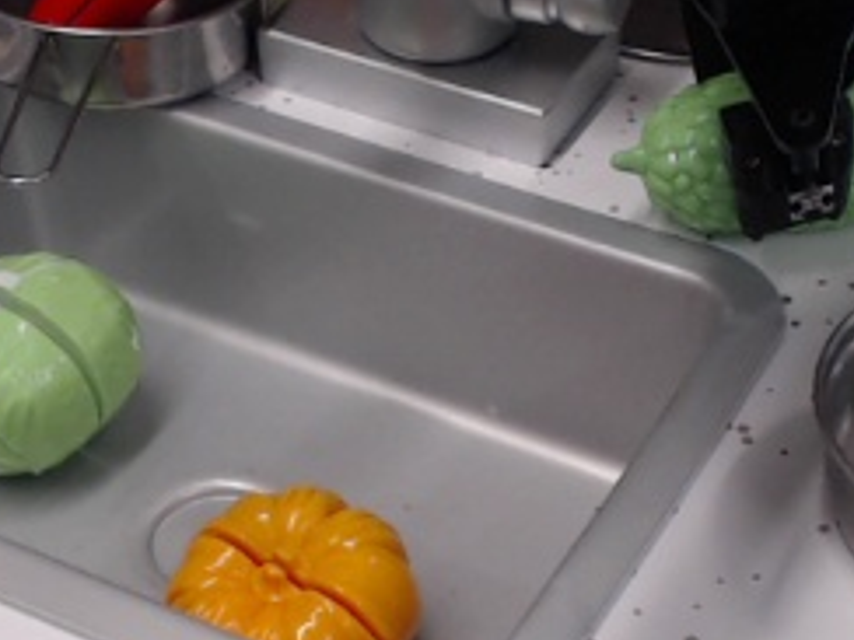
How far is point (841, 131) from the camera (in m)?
0.49
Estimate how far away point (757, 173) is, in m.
0.50
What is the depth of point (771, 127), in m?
0.49
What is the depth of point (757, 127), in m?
0.49
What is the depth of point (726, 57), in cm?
55.5
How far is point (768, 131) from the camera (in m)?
0.49
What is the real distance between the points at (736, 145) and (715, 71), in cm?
7.5
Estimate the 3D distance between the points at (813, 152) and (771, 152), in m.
0.02
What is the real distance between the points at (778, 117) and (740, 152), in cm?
1.9
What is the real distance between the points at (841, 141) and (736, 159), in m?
0.02
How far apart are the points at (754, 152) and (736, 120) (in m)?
0.009
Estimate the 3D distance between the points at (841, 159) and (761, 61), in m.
0.03
